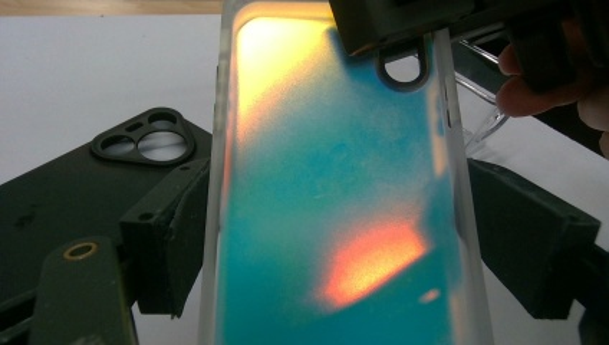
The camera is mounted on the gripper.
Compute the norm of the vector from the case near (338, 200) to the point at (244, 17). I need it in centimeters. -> 5.9
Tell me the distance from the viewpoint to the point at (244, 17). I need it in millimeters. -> 90
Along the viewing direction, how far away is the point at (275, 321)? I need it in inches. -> 2.8
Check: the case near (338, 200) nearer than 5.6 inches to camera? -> Yes.
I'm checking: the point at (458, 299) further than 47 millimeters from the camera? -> Yes.
